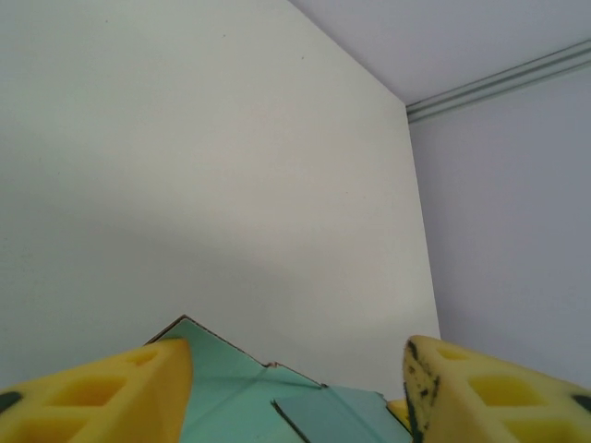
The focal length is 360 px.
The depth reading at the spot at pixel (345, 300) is 421mm.
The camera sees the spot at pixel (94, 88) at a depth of 220mm.
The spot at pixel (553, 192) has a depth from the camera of 613mm.
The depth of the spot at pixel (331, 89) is 483mm.
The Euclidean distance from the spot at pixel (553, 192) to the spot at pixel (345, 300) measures 453mm.
